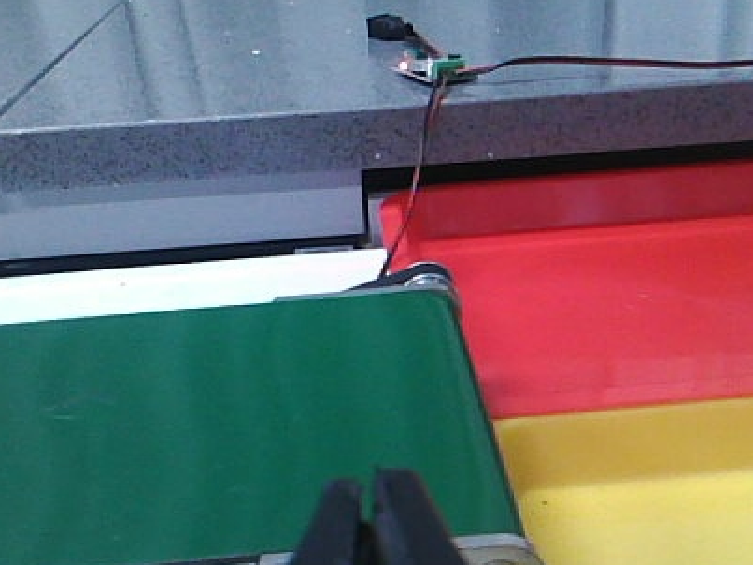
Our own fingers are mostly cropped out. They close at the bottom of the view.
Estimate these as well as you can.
How far to the side of the end effector does the green conveyor belt at pixel (167, 438) lie? 7.0cm left.
How much more forward travel do the fingers need to be level with the green conveyor belt at pixel (167, 438)? About 17.6cm.
